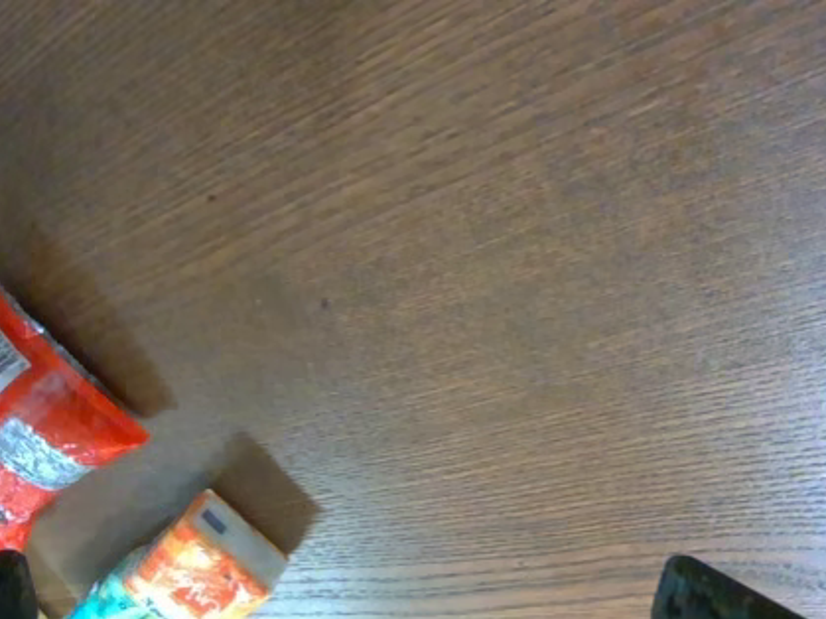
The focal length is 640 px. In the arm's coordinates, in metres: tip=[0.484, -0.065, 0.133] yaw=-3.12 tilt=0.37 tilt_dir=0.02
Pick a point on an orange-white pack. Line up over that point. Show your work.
Orange-white pack: pixel (2, 414)
Spot straight below the gripper: (496, 294)
Offset right in the image ≈ -0.204 m
Offset up in the image ≈ -0.072 m
Image right, in the arm's axes = (cos(yaw), sin(yaw)) = (cos(-3.12), sin(-3.12)) = (-1.000, -0.022)
Image up, in the arm's axes = (-sin(yaw), cos(yaw)) = (0.022, -1.000)
Move = offset right * image right + offset up * image up = -0.204 * (-1.000, -0.022) + (-0.072) * (0.022, -1.000) = (0.202, 0.076) m
New position = tip + move = (0.484, -0.065) + (0.202, 0.076) = (0.686, 0.011) m
Distance to move = sqrt(0.202^2 + 0.076^2) = 0.216 m
Lined up before moving (within 0.02 m)? 0.216 >= 0.02, so no
